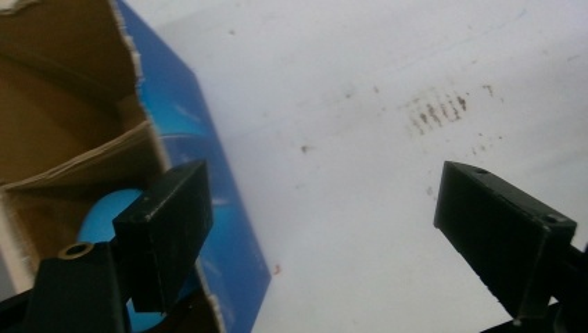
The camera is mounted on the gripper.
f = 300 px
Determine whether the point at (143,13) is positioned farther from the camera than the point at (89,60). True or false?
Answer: True
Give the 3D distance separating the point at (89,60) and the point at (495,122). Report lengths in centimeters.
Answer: 40.2 cm
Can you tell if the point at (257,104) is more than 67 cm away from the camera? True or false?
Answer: False
